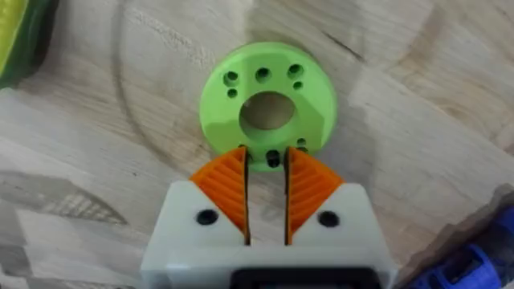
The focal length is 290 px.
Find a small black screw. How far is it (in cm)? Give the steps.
Location: (207, 215)
Endpoints: (196, 217), (218, 217)
Size in pixels = 218 - 196 = 22 px
True size ≈ 1.0 cm
Depth = focal length · true size / size in pixels = 290 · 1.0 / 22 = 13.2 cm
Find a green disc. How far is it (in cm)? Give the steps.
Location: (268, 67)
Endpoints: (210, 77), (329, 134)
Size in pixels = √((329 - 210)² + (134 - 77)²) = 132 px
True size ≈ 8.4 cm
Depth = focal length · true size / size in pixels = 290 · 8.4 / 132 = 18.5 cm
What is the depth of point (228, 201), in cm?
15.5
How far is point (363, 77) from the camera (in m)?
0.194
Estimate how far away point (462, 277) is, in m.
0.251
